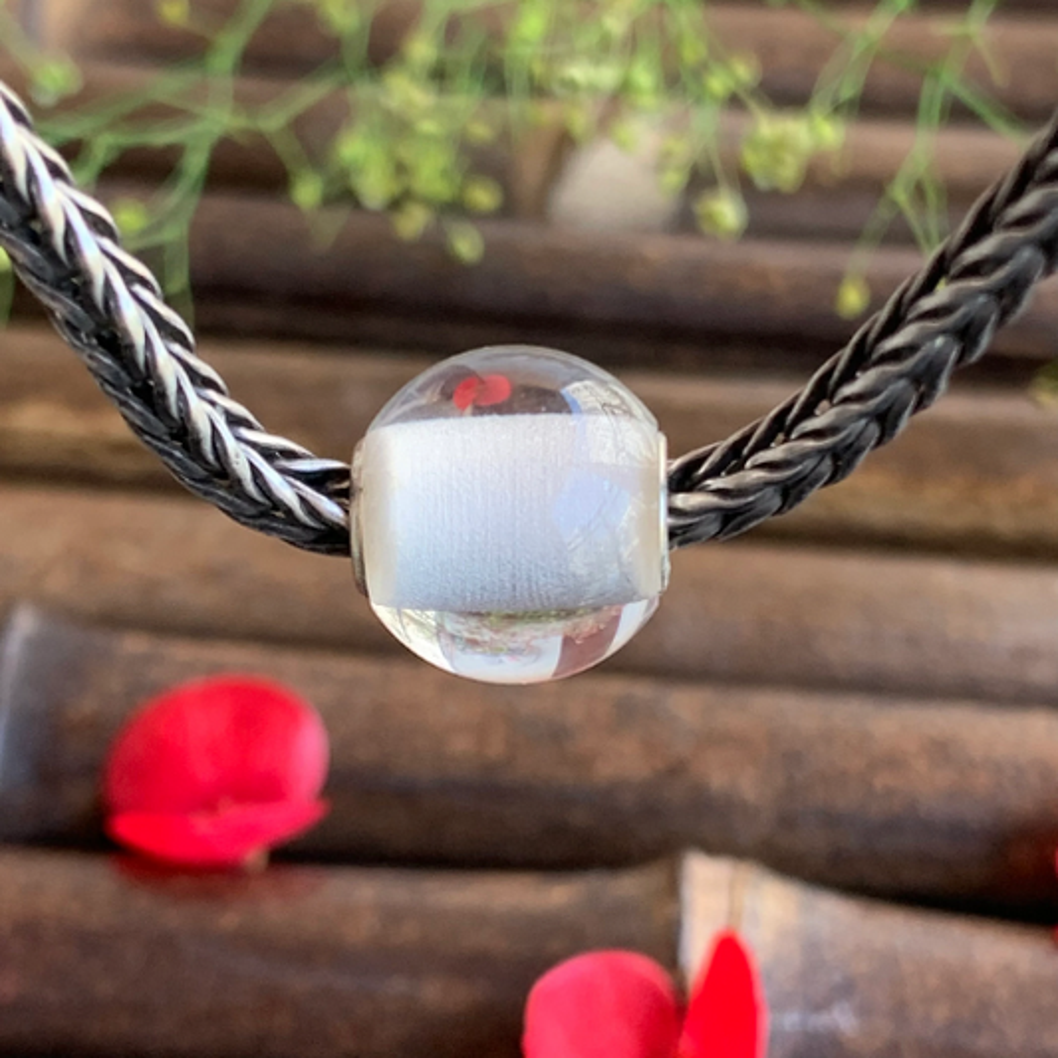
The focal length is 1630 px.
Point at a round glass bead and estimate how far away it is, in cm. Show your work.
Pixel: (511, 513)
Edges: (511, 679), (515, 346)
Span in the image = sqrt((515 - 511)**2 + (679 - 346)**2) = 333 px
True span ~ 1.2 cm
Depth = focal length * true span / span in the image = 1630 * 1.2 / 333 = 5.9 cm
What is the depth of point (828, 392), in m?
0.06
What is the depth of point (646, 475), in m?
0.06
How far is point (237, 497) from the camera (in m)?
0.06
